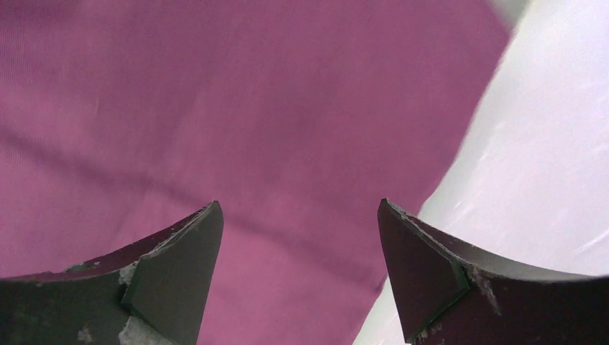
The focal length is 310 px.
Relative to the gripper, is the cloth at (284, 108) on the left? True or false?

true

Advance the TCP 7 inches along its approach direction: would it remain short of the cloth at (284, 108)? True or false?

false

